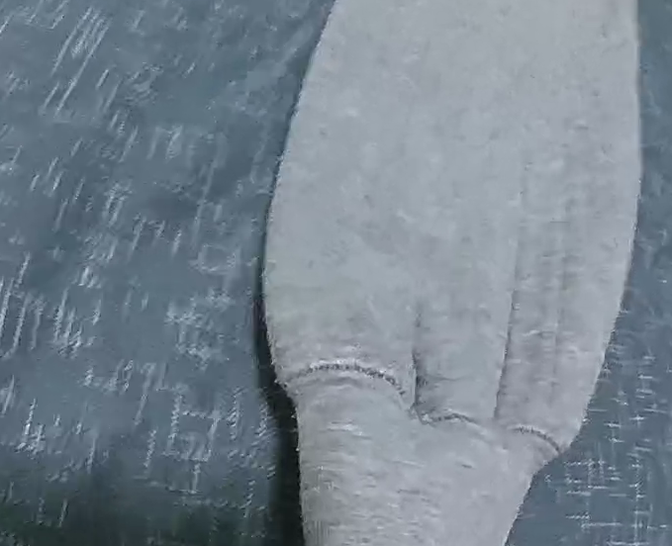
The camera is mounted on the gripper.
Q1. Checking: how far is the ribbed cuff at (405, 502) from my camera right now? Reply in plain English.
A1. That's 0.139 m.

Q2. distance from camera to the surface at (492, 538)? Reply in plain English.
A2. I'd estimate 0.145 m.

Q3. Let me check the distance from the surface at (213, 60) to the ribbed cuff at (405, 502). Reply in plain English.
A3. I get 0.137 m.

Q4. camera to the surface at (4, 298) distance pls
Reply in plain English.
A4. The camera is 0.120 m from the surface at (4, 298).

Q5. Distance of the surface at (410, 414) from the lens? Reply in plain English.
A5. 0.153 m, roughly.

Q6. What distance is there between the surface at (455, 451) and the surface at (231, 439)? Reply in plain English.
A6. The distance is about 0.061 m.

